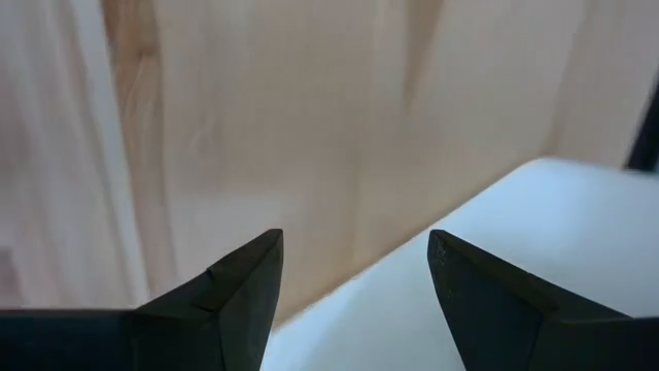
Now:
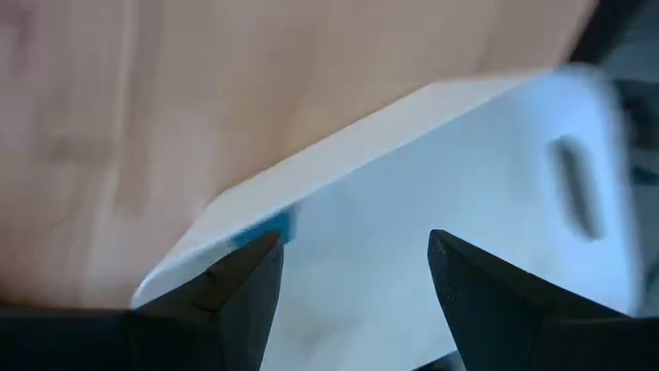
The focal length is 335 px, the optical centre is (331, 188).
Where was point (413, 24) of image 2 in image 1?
[465, 108]
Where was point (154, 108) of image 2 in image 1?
hidden
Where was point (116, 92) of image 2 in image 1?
[131, 299]
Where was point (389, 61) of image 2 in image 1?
[445, 158]
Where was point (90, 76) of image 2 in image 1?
[94, 294]
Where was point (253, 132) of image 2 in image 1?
[304, 285]
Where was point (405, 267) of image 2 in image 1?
hidden
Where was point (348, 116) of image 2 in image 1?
[409, 232]
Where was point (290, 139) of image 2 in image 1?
[348, 277]
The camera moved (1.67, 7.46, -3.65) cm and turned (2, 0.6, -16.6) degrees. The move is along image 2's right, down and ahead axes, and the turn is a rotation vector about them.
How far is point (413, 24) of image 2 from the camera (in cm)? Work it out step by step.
Same point in image 1: (465, 108)
Lens distortion: small
With the camera's turn undone = (465, 108) rotated by (-2, -0.6, 16.6) degrees = (476, 161)
Parallax in y = 161 − 24 = 137 px
Pixels from centre = 161 − 188 = -27 px
Depth = (focal length × move down − pixels from centre × move ahead) / parallax = (335 × 7.46 − (-27) × (-3.65)) / 137 = (2499.1 − 98.55) / 137 = 2400.55 / 137 = 17.5 cm
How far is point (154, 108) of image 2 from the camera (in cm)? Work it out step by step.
Same point in image 1: hidden, so can't triangulate
Depth by eye ≈ 17.6 cm
